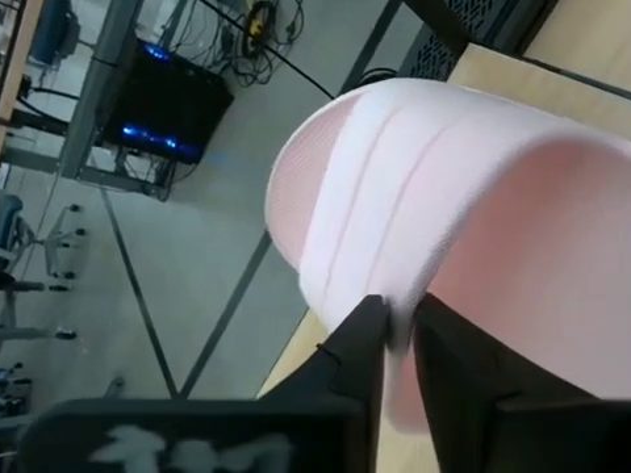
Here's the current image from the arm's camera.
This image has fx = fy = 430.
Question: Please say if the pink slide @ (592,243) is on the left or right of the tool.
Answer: right

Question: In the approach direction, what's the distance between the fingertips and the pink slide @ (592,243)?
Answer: about 37 mm

